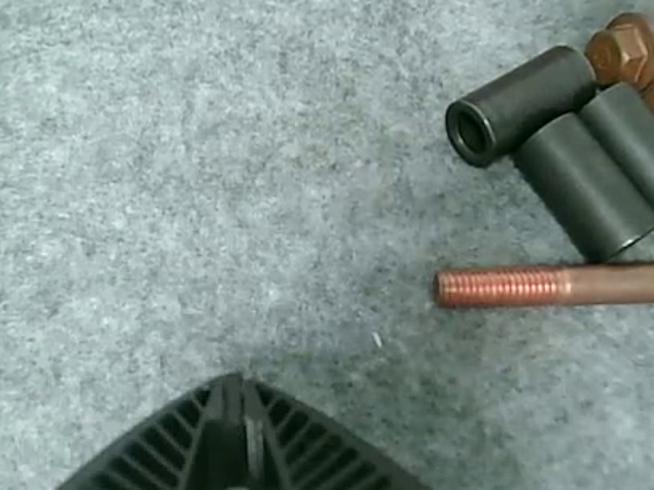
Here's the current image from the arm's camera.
* **the loose bolts @ [577, 284] range from camera:** 0.17 metres
* **the surface at [375, 68] camera range:** 0.20 metres
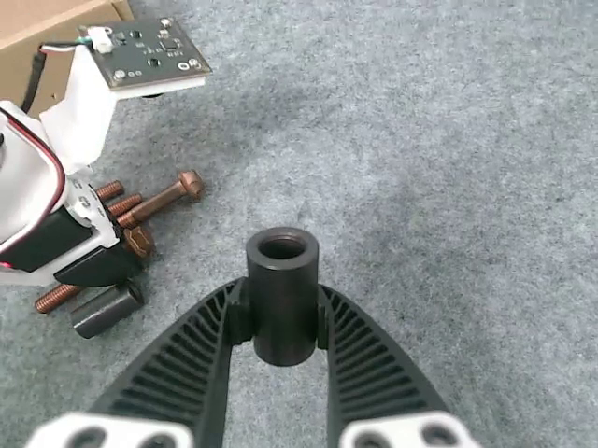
* **the black sleeve @ [282, 271] range from camera:** 0.11 metres
* **the surface at [492, 418] camera range:** 0.20 metres
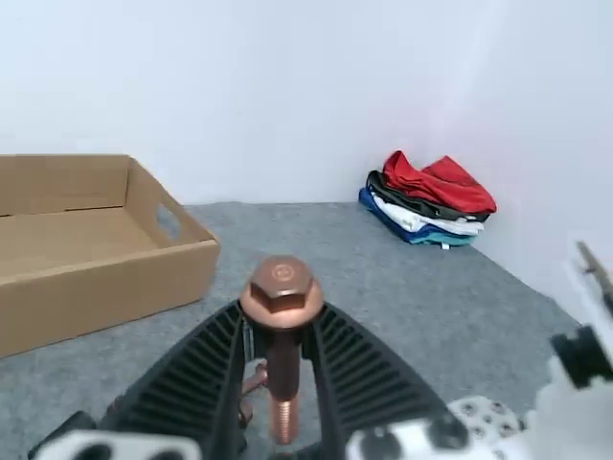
* **the surface at [300, 249] range from camera:** 0.56 metres
* **the surface at [170, 54] camera range:** 0.47 metres
